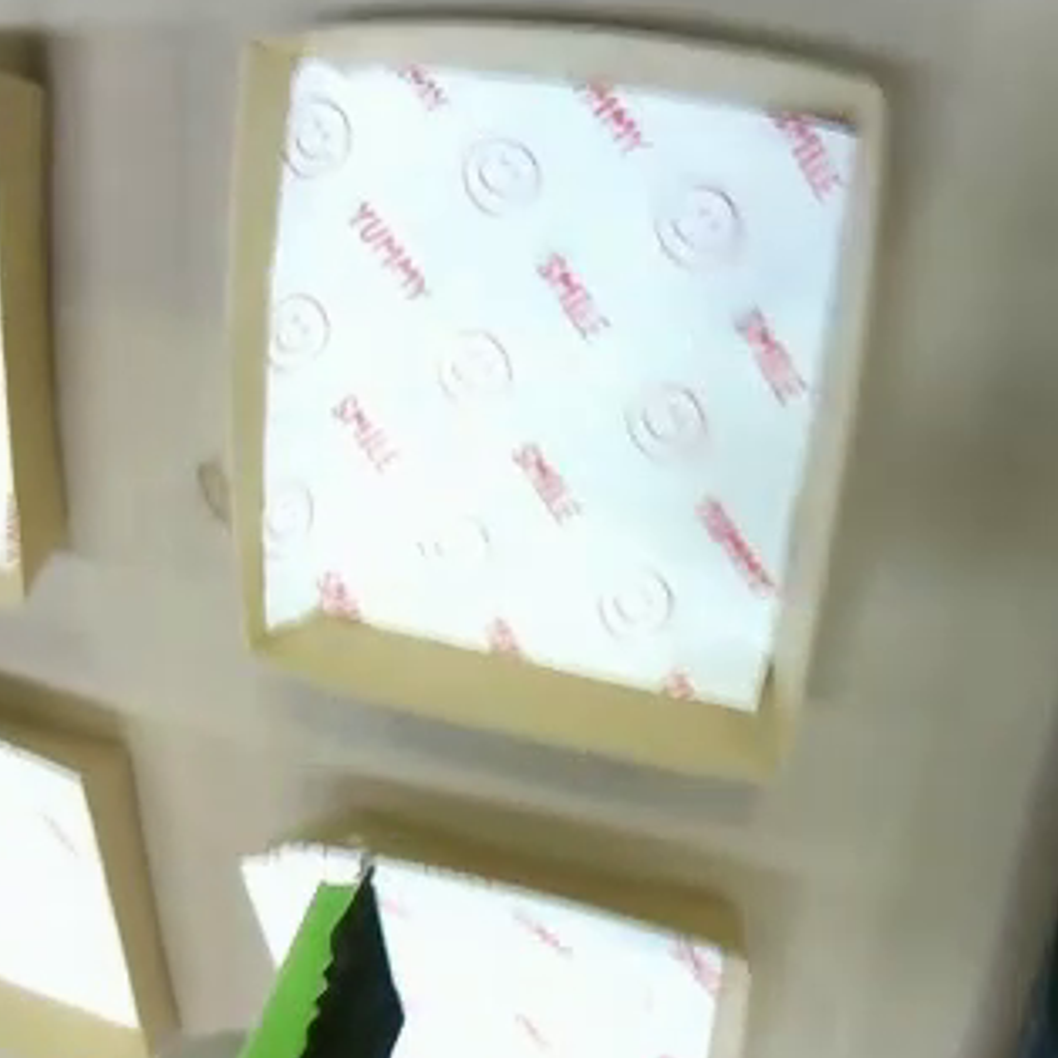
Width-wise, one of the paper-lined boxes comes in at 138 millimeters.
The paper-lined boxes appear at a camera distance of 271 millimeters.
